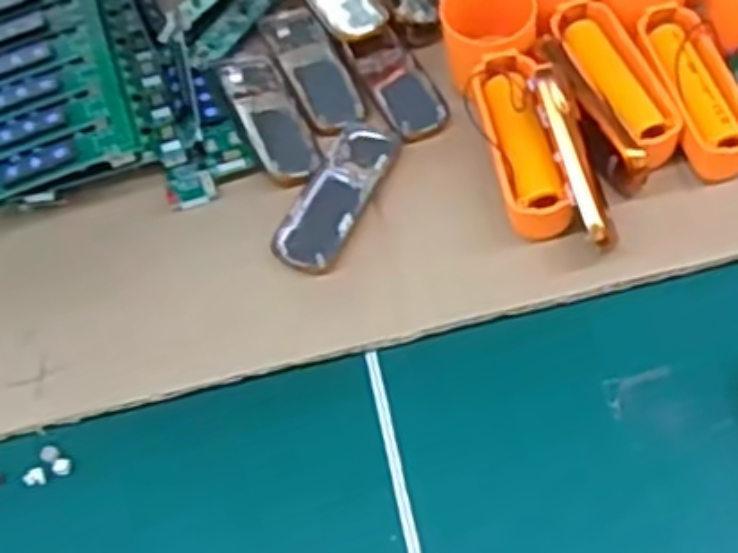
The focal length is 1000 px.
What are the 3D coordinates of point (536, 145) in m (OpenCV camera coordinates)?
(0.072, -0.056, 0.427)

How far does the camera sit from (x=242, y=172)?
47.0 cm

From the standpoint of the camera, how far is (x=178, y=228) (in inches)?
18.16

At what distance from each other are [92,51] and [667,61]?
0.27 m

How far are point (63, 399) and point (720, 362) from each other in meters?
0.27

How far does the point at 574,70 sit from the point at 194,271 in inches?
7.43

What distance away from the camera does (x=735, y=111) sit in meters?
0.43

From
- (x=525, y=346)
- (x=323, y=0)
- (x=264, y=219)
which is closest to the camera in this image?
(x=525, y=346)

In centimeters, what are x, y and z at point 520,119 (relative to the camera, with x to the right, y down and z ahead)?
(6.6, -6.8, 43.4)

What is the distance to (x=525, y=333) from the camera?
41.5 cm

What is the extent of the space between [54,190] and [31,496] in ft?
0.47

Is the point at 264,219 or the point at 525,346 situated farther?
the point at 264,219

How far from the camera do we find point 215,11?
528 mm

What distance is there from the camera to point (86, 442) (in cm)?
41.5

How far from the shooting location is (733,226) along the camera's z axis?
1.388 feet

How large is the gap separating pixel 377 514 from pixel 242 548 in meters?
0.05

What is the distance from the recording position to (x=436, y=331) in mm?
418

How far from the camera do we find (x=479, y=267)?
43.0 cm

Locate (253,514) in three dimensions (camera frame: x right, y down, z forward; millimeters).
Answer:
(-44, 92, 395)

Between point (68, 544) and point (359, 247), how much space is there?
0.536 feet

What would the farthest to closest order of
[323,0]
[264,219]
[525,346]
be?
[323,0] → [264,219] → [525,346]

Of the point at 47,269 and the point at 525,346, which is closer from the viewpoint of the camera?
the point at 525,346

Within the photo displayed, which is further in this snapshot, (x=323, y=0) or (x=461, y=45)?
(x=323, y=0)
